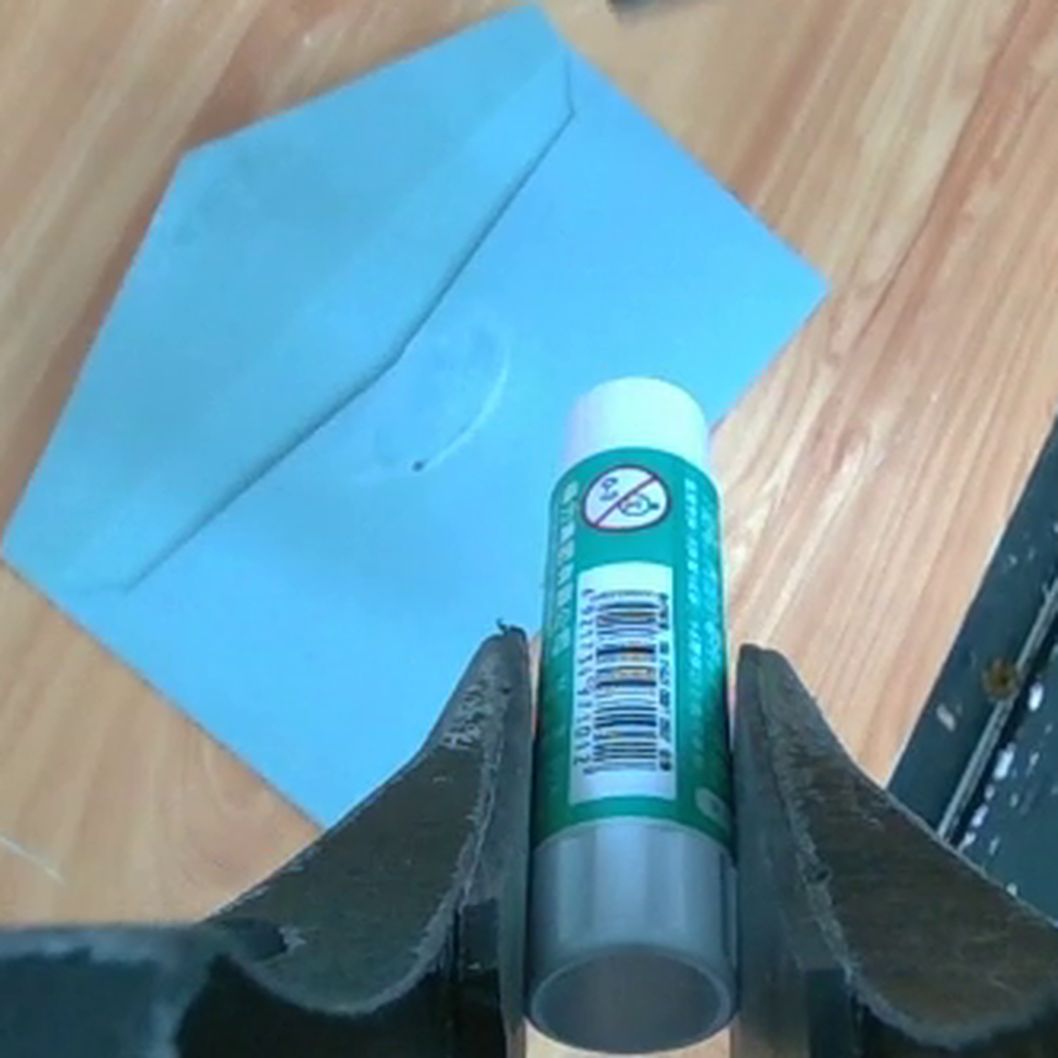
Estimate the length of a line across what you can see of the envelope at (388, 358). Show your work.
Physical span ≈ 21.9 cm
Edge pixels: (120, 656), (624, 98)
Span in the image = √((624 - 120)² + (656 - 98)²) = 752 px
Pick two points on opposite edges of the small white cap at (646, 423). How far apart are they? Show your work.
Physical span ≈ 1.6 cm
Edge pixels: (569, 422), (706, 425)
Span in the image = √((706 - 569)² + (425 - 422)²) = 137 px
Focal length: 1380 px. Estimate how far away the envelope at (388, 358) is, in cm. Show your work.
Depth = focal length × physical span / span in the image = 1380 × 21.9 / 752 = 40.2 cm
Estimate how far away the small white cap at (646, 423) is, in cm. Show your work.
Depth = focal length × physical span / span in the image = 1380 × 1.6 / 137 = 16.1 cm
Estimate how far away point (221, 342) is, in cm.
39.1
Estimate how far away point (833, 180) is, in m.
0.434
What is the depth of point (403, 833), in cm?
9.2
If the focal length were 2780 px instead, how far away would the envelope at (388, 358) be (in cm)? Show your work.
Depth = focal length × physical span / span in the image = 2780 × 21.9 / 752 = 81.0 cm
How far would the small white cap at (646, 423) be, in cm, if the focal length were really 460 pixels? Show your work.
Depth = focal length × physical span / span in the image = 460 × 1.6 / 137 = 5.4 cm
